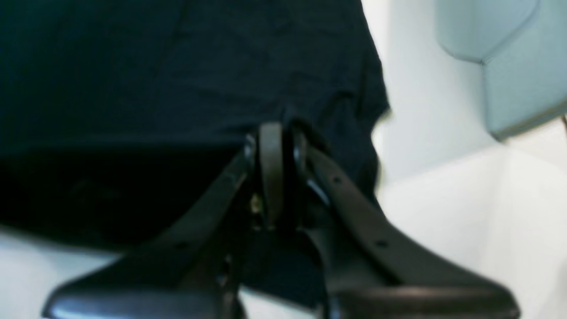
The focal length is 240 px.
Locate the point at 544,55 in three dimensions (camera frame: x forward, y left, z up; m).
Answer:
(0.237, -0.260, 0.104)

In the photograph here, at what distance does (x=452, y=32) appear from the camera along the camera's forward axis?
31.4 cm

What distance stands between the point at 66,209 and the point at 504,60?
45.5 centimetres

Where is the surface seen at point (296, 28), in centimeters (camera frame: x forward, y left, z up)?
(28.4, -1.4, 15.4)

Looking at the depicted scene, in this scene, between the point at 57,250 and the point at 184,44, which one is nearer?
the point at 57,250

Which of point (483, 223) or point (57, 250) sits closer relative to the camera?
point (57, 250)

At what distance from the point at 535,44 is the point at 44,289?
50.8 centimetres

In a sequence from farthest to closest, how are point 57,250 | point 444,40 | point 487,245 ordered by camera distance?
1. point 444,40
2. point 487,245
3. point 57,250

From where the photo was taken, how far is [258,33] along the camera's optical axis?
0.28 metres

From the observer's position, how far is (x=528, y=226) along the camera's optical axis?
250mm

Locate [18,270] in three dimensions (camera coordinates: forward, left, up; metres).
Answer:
(0.191, 0.214, -0.089)

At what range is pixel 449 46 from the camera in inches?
12.07

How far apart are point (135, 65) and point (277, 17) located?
16.6 centimetres

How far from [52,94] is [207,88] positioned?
0.482 feet

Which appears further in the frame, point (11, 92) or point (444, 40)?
point (444, 40)

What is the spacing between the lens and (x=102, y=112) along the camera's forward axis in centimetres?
23.3

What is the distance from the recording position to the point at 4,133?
8.59 inches

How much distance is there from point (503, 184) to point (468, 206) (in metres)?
0.05

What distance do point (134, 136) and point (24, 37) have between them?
0.538 ft

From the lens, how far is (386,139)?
0.851ft

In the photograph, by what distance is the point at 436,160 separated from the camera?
0.851ft

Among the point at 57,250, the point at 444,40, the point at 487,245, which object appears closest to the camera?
the point at 57,250

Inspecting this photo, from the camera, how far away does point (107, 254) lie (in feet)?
0.60
